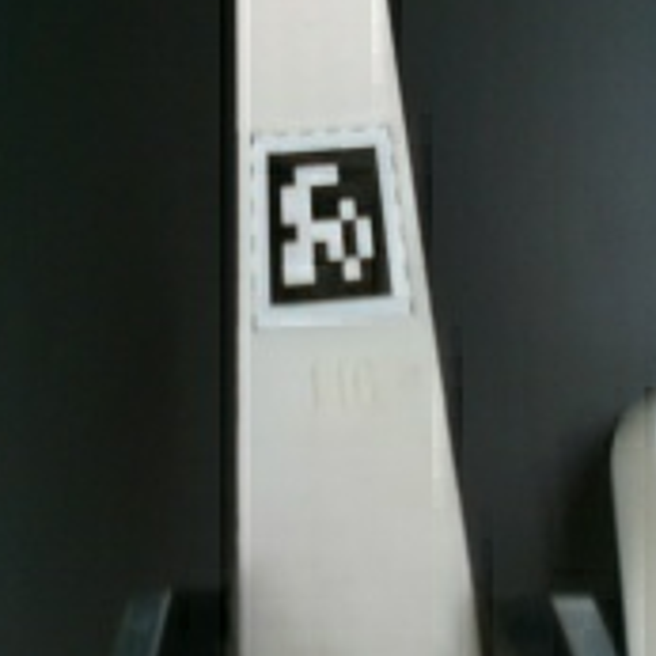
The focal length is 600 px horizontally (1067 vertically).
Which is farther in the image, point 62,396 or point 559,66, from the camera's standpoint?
point 559,66

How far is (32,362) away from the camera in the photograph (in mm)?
221

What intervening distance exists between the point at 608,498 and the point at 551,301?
0.045 m

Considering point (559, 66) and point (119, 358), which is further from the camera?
point (559, 66)

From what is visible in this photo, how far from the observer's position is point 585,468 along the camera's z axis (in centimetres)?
22.2

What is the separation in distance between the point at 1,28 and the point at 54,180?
4.4 cm

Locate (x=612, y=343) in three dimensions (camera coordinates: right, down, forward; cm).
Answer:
(10.7, 0.3, 22.9)

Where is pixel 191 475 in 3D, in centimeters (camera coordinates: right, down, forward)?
(-4.9, 3.0, 21.6)

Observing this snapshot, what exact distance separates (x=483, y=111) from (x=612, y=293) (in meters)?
0.063

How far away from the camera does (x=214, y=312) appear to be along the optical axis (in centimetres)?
22.5

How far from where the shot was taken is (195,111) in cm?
23.7

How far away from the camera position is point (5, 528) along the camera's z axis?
8.37 inches

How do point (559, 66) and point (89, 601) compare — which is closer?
point (89, 601)

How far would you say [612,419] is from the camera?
0.738 ft

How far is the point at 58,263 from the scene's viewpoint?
22.6cm

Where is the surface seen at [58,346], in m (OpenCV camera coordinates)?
(-0.100, 0.004, 0.222)

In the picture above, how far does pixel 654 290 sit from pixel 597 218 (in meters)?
0.026

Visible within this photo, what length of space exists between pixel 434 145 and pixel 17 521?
0.572 ft

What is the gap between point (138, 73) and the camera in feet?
0.781

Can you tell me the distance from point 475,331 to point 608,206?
0.200 ft

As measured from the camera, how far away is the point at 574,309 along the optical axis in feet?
0.755
